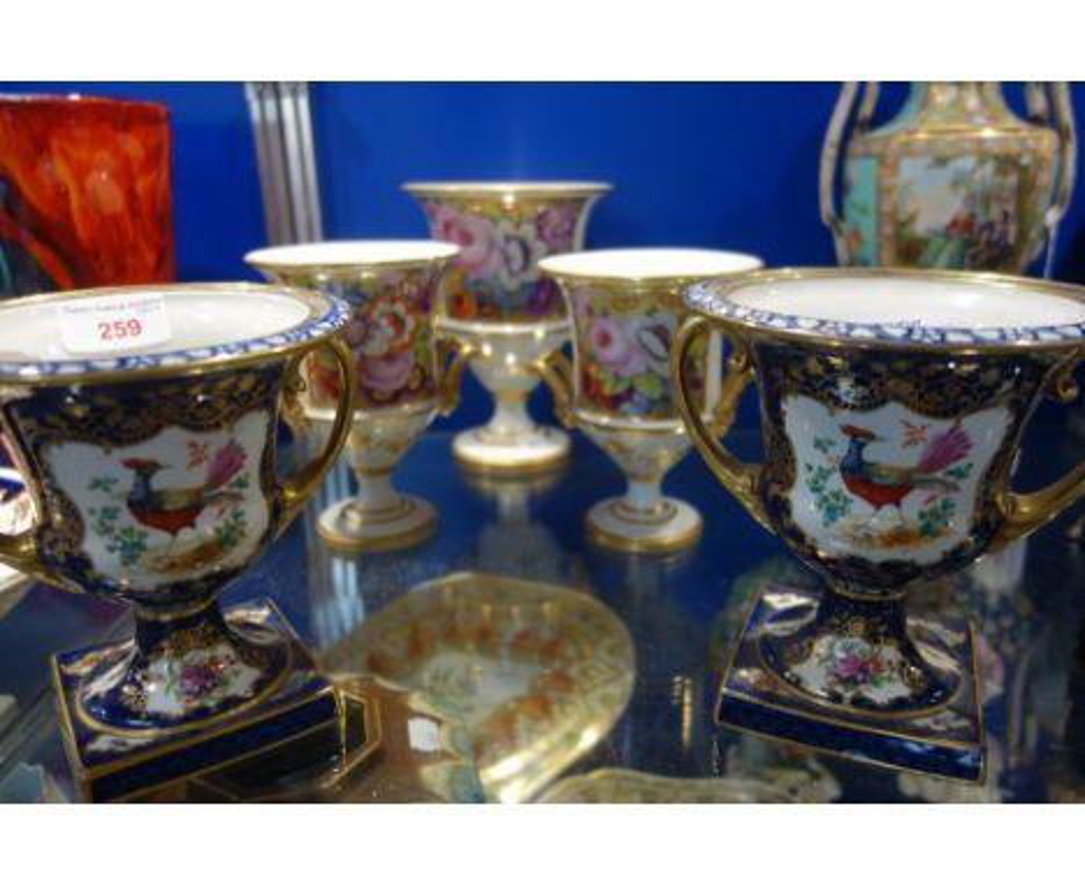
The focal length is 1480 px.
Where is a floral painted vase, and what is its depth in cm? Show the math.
Location: (379, 374)
Endpoints: (367, 242), (388, 547)
Span in the image = √((388 − 367)² + (547 − 242)²) = 306 px
Actual span ≈ 10.9 cm
Depth = focal length × actual span / span in the image = 1480 × 10.9 / 306 = 52.7 cm
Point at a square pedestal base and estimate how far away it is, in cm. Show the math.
Location: (205, 740)
Endpoints: (68, 754), (335, 693)
Span in the image = √((335 − 68)² + (754 − 693)²) = 274 px
Actual span ≈ 7.9 cm
Depth = focal length × actual span / span in the image = 1480 × 7.9 / 274 = 42.7 cm
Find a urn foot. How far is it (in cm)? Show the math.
Location: (831, 677)
Endpoints: (736, 652), (981, 721)
Span in the image = √((981 − 736)² + (721 − 652)²) = 255 px
Actual span ≈ 7.6 cm
Depth = focal length × actual span / span in the image = 1480 × 7.6 / 255 = 44.1 cm
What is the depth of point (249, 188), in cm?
64.0
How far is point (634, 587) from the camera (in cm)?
52.2
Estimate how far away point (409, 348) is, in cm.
52.6
